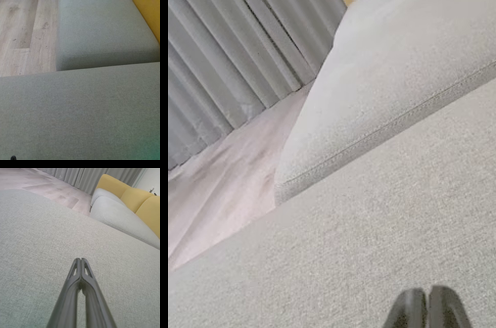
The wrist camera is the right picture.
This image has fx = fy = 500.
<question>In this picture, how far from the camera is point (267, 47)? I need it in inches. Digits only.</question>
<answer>154</answer>
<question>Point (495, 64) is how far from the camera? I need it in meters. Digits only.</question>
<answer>0.64</answer>
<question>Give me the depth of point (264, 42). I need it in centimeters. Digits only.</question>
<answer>390</answer>
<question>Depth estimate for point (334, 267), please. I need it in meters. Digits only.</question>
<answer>0.30</answer>
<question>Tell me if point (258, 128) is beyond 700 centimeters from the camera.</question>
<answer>no</answer>
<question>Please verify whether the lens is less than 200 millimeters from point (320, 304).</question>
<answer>no</answer>
